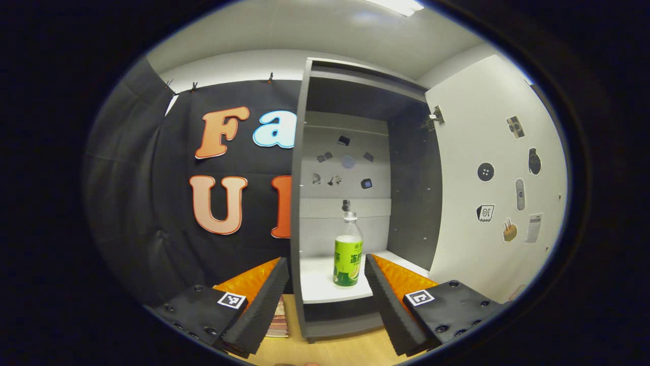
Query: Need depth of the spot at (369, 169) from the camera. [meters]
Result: Around 0.584 meters
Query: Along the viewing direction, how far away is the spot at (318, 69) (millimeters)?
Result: Around 308 millimeters
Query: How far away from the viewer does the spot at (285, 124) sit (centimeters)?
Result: Around 72.7 centimeters
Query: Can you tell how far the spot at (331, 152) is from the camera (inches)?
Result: Around 22.2 inches
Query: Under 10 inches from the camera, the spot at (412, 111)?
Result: No
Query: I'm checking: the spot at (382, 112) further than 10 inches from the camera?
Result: Yes
